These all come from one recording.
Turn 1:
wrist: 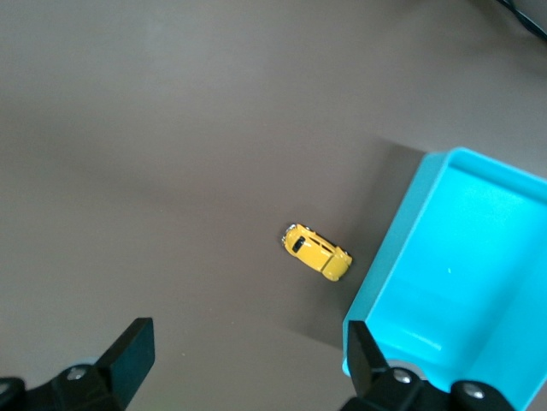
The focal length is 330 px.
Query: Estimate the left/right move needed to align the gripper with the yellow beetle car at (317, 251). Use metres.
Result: right by 0.074 m
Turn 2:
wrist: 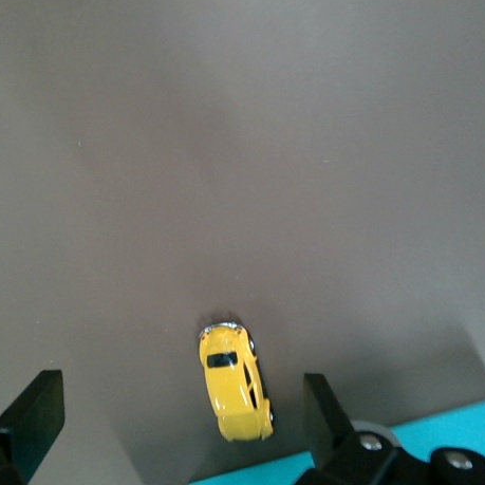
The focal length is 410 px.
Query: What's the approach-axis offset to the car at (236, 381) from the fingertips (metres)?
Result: ~0.157 m
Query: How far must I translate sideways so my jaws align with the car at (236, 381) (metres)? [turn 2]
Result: right by 0.030 m
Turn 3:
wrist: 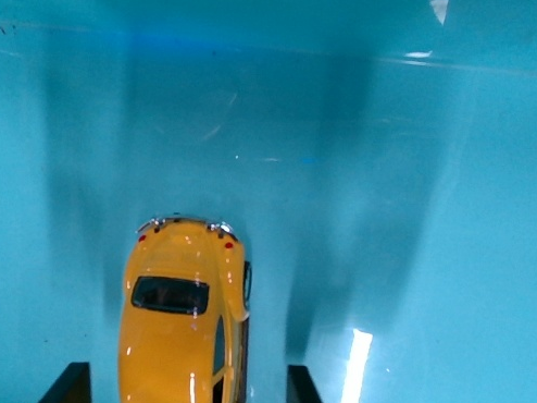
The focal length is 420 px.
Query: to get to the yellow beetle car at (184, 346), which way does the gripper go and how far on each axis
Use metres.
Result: left by 0.001 m, then up by 0.024 m, then back by 0.025 m
